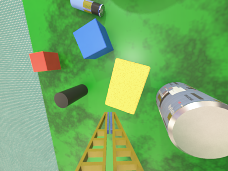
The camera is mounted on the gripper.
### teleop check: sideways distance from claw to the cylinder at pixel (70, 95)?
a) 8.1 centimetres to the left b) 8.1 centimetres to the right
a

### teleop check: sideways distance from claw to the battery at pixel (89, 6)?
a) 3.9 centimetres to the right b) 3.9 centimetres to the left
b

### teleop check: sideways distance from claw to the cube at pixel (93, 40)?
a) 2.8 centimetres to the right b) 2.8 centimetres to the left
b

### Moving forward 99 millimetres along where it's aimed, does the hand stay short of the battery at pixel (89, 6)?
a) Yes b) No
a

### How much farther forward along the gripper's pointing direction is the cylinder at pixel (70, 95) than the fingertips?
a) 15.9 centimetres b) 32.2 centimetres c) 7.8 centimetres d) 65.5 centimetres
c

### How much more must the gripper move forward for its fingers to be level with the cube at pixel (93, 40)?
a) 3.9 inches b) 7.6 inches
a

